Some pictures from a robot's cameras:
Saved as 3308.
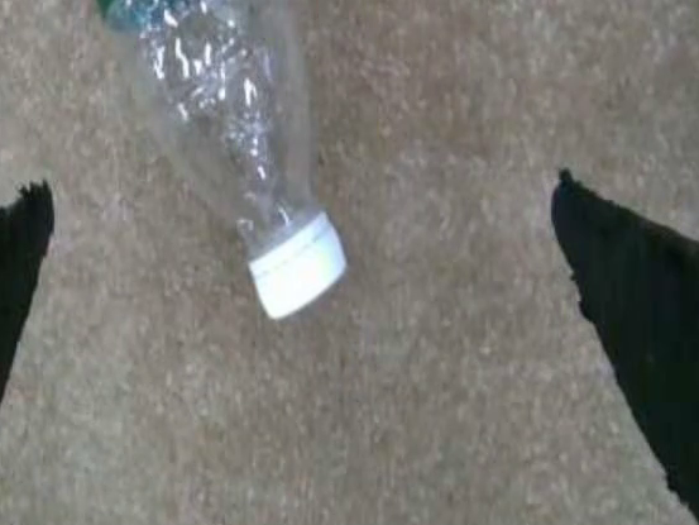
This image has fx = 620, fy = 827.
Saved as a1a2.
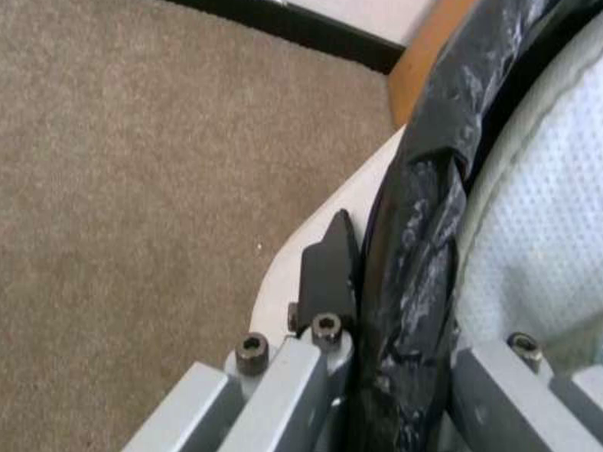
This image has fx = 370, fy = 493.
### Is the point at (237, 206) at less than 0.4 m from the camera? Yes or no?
No.

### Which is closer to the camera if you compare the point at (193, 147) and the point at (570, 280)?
The point at (570, 280).

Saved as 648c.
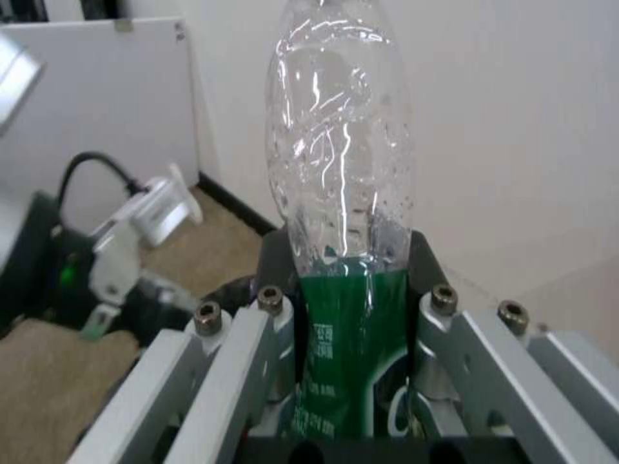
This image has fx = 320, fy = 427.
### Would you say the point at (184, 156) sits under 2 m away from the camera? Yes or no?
Yes.

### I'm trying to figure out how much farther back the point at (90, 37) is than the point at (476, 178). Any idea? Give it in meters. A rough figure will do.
Approx. 0.18 m.

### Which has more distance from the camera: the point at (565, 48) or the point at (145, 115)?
The point at (145, 115).

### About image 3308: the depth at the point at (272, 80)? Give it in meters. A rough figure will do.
Approx. 0.21 m.

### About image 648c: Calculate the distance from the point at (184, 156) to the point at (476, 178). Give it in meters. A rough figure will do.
Approx. 0.84 m.

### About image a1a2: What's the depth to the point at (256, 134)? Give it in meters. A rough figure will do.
Approx. 0.56 m.

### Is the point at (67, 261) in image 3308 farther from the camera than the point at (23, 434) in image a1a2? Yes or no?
No.

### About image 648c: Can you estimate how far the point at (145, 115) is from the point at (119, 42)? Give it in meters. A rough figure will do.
Approx. 0.15 m.

